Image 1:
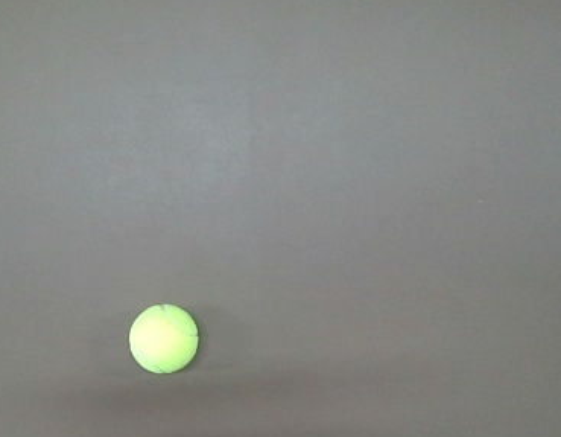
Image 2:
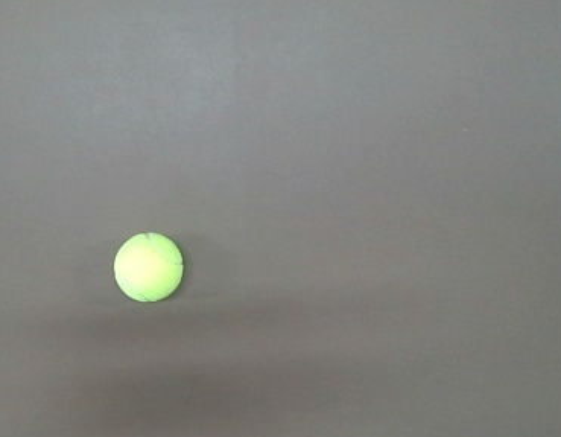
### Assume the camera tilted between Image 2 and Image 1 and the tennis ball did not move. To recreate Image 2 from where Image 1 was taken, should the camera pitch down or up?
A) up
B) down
B) down

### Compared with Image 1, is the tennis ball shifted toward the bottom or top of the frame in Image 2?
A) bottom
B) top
B) top

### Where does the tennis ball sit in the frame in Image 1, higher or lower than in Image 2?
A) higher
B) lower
B) lower

